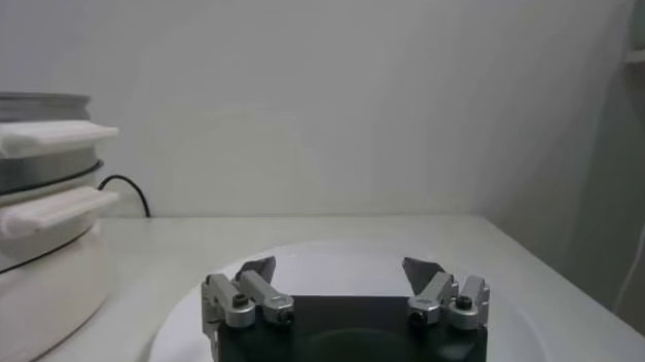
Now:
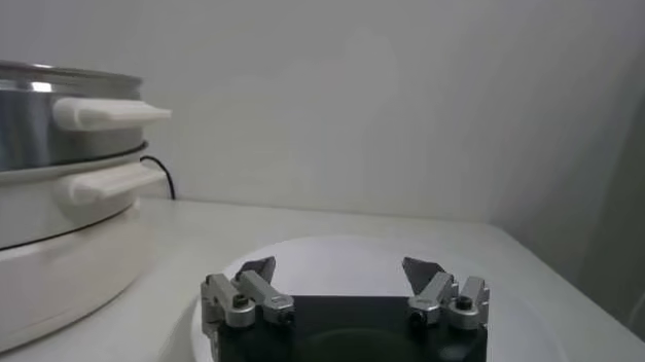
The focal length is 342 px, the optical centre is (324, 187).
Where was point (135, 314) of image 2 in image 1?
[95, 347]
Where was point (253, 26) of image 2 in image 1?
[213, 32]
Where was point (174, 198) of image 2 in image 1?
[148, 216]
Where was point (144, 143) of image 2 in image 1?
[98, 163]
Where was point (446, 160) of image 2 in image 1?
[423, 155]
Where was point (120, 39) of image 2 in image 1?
[76, 56]
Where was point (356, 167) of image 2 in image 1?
[332, 168]
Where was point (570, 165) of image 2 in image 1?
[546, 149]
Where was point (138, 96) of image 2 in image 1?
[86, 114]
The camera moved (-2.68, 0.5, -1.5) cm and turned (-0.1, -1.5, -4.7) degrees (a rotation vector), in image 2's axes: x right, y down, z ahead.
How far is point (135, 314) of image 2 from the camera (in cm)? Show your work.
Same point in image 1: (95, 347)
Lens distortion: small
Corrected for the turn = (95, 347) rotated by (0.1, 1.5, 4.7) degrees = (96, 325)
Parallax in x = 96 - 135 = -39 px
Pixels from centre = 96 - 324 = -228 px
Depth = (focal length × move right - pixels from centre × move ahead) / parallax = (342 × (-2.68) - (-228) × (-1.5)) / (-39) = (-916.56 - 342) / (-39) = -1258.56 / (-39) = 32.3 cm
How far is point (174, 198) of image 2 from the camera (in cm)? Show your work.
Same point in image 1: (148, 216)
Lens distortion: small
Corrected for the turn = (148, 216) rotated by (0.1, 1.5, 4.7) degrees = (157, 201)
Parallax in x = 157 - 174 = -17 px
Pixels from centre = 157 - 324 = -167 px
Depth = (focal length × move right - pixels from centre × move ahead) / parallax = (342 × (-2.68) - (-167) × (-1.5)) / (-17) = (-916.56 - 250.5) / (-17) = -1167.06 / (-17) = 68.7 cm
